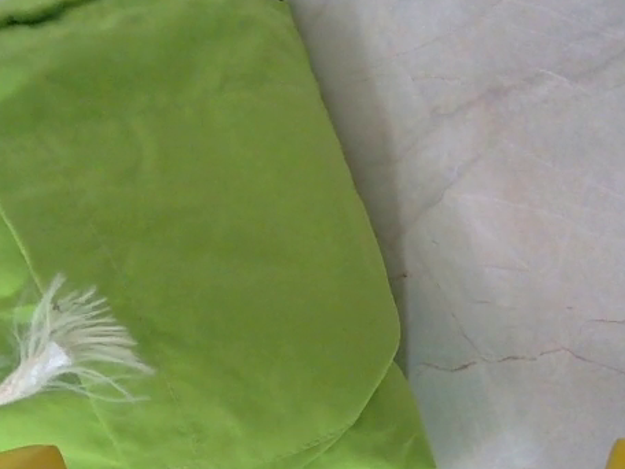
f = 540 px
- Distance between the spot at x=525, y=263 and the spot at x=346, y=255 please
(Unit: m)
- I get 0.082 m.
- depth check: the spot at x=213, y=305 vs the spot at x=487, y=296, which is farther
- Farther: the spot at x=487, y=296
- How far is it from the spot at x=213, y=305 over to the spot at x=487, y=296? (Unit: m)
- Best guess: 0.131 m.
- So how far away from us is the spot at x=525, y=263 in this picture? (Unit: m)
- Its depth is about 0.236 m.
